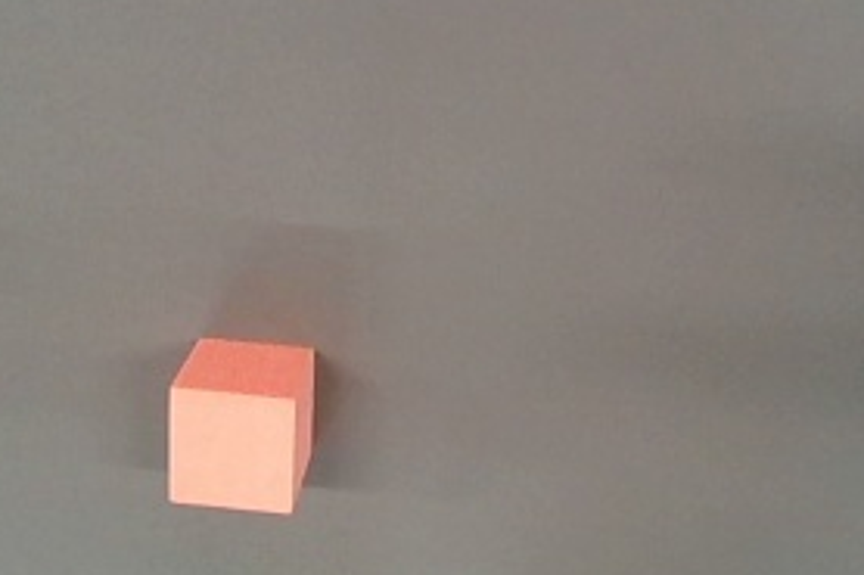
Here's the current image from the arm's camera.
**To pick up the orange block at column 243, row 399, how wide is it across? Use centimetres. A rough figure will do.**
7 centimetres.

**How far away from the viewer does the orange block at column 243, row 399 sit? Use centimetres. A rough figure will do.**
56 centimetres.

